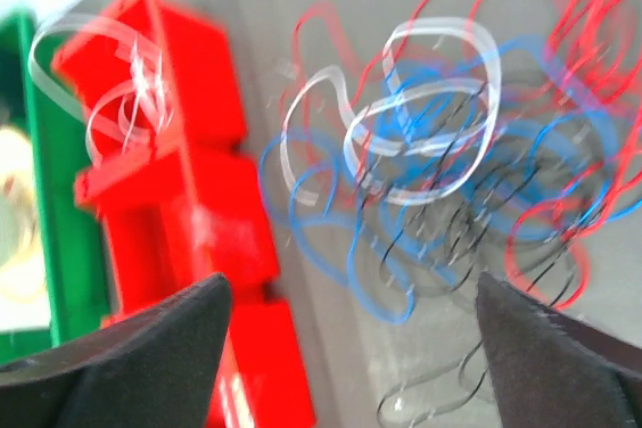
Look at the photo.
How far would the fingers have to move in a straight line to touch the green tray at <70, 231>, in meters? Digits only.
0.421

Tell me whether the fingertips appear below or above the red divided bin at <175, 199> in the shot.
below

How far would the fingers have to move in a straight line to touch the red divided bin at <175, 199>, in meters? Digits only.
0.325

